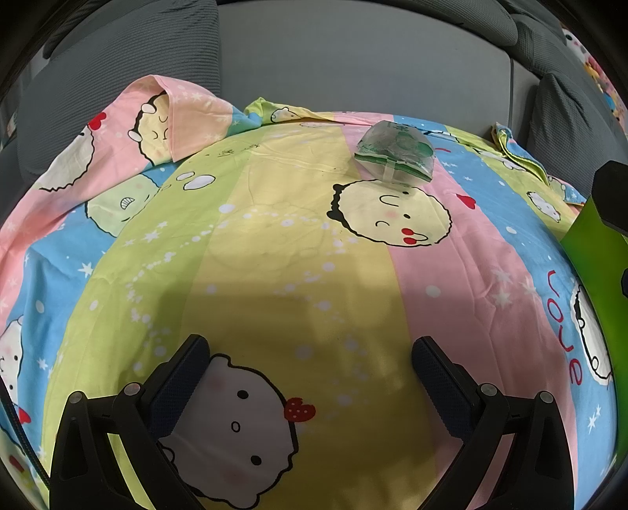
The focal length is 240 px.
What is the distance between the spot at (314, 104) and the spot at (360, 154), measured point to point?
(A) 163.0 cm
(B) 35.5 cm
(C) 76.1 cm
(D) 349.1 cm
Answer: B
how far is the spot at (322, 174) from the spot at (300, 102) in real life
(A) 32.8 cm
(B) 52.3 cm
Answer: A
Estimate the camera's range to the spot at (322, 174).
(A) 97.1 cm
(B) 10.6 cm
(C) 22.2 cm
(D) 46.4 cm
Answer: C
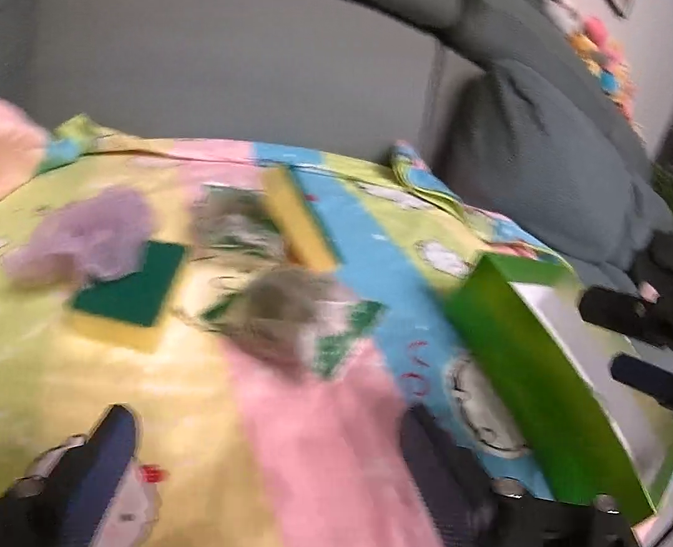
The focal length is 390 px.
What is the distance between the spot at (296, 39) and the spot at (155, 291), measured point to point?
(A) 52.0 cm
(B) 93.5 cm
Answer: A
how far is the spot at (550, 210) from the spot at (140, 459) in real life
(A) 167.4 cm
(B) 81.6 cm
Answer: B
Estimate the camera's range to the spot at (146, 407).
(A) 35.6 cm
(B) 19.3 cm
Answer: B
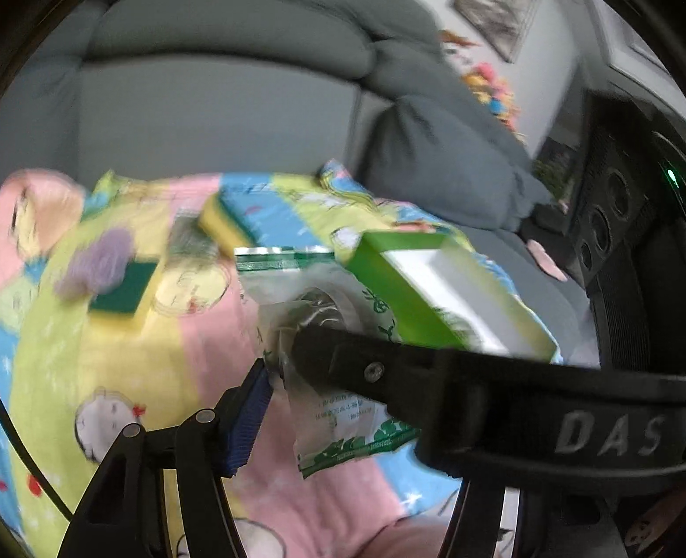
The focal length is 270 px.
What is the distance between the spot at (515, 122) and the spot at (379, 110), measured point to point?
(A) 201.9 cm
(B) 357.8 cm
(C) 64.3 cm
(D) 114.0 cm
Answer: D
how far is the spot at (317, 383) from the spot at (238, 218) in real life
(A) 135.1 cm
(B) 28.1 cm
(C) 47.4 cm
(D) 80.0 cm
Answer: B
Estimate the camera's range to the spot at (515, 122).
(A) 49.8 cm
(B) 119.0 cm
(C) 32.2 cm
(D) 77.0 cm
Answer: B
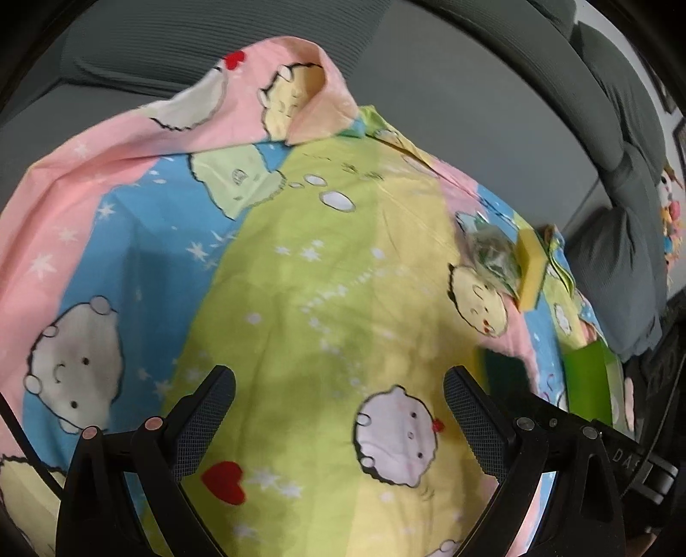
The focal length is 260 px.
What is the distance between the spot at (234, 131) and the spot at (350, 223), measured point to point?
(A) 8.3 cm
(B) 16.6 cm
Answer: B
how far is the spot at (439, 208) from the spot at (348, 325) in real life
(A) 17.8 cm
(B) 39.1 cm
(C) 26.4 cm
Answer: C
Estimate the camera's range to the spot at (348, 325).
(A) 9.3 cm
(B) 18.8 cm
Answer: B
